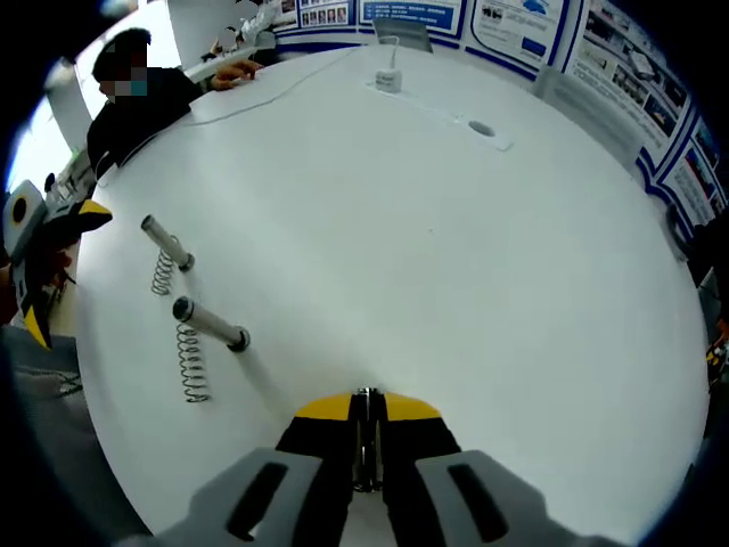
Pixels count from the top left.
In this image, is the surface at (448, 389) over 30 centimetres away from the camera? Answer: No.
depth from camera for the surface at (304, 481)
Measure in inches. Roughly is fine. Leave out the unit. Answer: 2
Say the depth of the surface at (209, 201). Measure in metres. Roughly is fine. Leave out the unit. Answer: 0.19
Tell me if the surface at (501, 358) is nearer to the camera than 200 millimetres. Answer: Yes.
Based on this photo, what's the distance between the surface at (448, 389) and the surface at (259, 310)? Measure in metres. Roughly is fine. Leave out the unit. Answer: 0.13
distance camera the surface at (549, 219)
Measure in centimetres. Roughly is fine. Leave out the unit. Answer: 19
